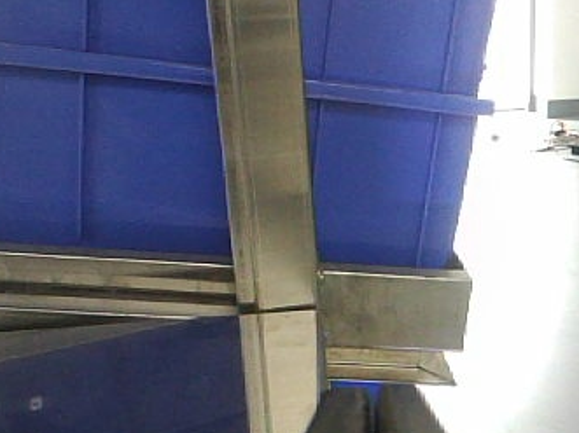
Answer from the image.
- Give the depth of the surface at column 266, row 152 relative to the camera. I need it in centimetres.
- Approximately 63 cm.
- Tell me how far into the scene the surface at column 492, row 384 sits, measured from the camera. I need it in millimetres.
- Maybe 2403 mm.
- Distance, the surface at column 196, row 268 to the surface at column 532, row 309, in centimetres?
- Estimated: 233 cm.
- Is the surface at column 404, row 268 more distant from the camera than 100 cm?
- No
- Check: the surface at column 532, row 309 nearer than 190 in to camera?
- Yes
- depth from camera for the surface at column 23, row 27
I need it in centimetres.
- I'd estimate 70 cm.
